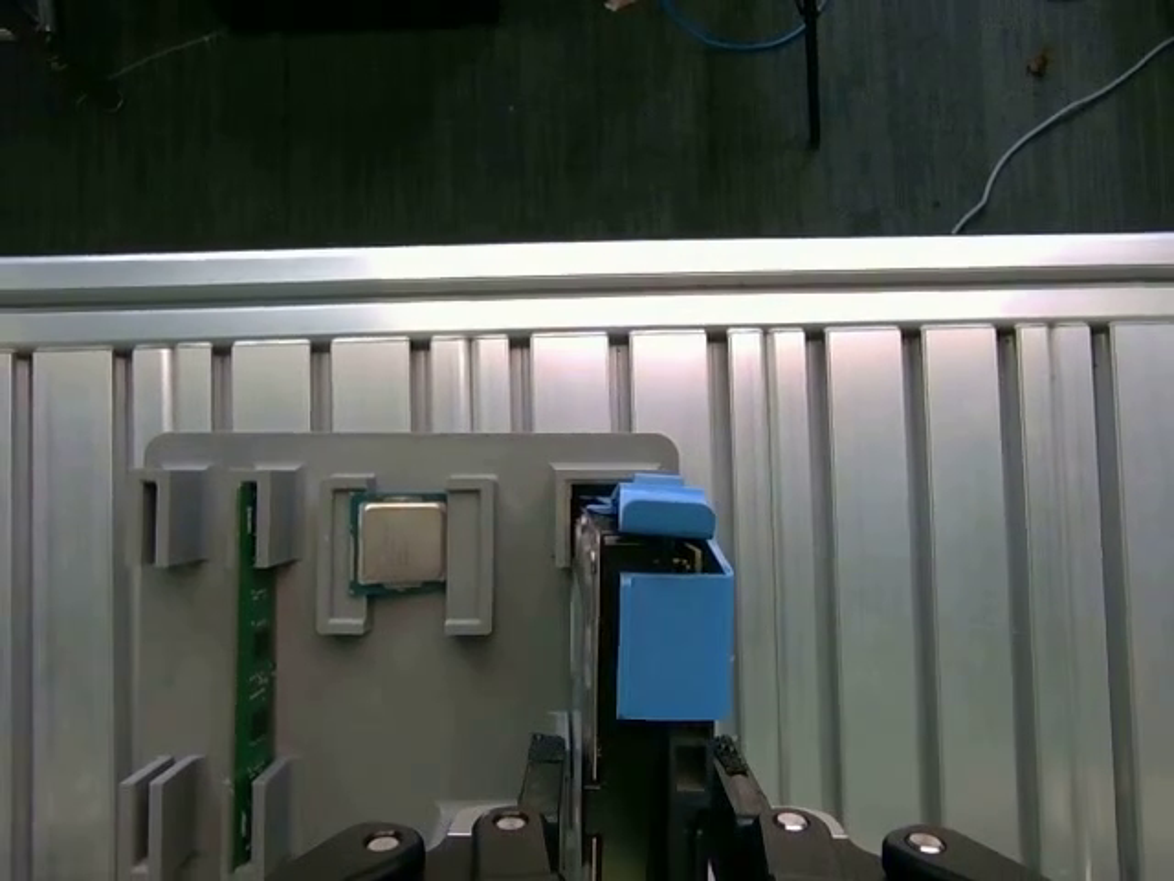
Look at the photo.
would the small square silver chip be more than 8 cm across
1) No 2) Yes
1) No
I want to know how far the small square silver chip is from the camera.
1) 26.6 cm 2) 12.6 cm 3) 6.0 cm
1) 26.6 cm
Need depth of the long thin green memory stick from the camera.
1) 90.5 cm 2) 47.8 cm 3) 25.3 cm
3) 25.3 cm
